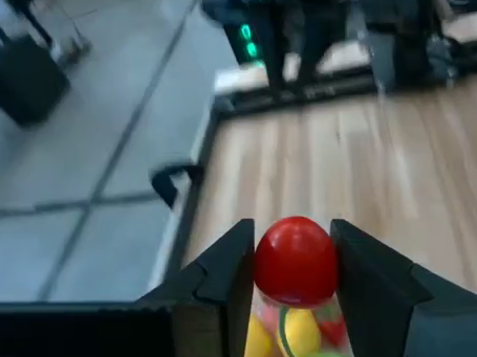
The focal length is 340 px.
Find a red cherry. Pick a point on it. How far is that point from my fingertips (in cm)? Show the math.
Where the fingertips would meet: pixel (299, 237), depth ≈ 11.0 cm
Red cherry: pixel (297, 257), depth ≈ 8.8 cm
Forward = object depth − fingertip depth = 8.8 − 11.0 = -2.2 cm
Right of the fingertips ≈ -0.3 cm
Down from the fingertips ≈ 0.1 cm
Straight-line distance = √(forward² + right² + down²) = √((-2.2)² + (-0.3)² + 0.1²) = 2.2 cm
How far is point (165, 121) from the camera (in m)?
2.37
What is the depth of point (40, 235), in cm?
198.7
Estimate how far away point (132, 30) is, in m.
3.82
